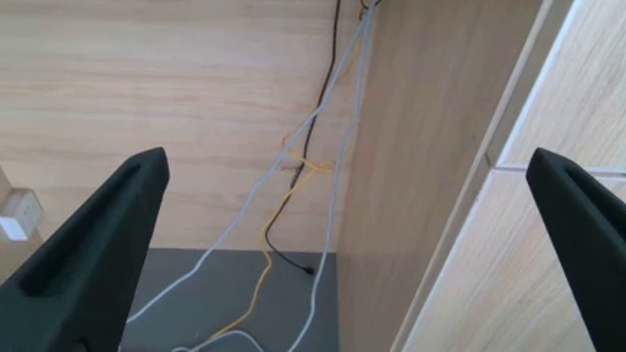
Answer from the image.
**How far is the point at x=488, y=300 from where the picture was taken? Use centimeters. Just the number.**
49.3

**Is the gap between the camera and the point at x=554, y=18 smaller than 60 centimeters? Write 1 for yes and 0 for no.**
1

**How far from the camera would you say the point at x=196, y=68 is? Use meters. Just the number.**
0.865

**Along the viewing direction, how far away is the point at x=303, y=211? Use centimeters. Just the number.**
112.8

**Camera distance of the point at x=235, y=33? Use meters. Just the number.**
0.817

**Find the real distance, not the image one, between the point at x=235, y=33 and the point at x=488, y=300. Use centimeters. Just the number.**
58.3

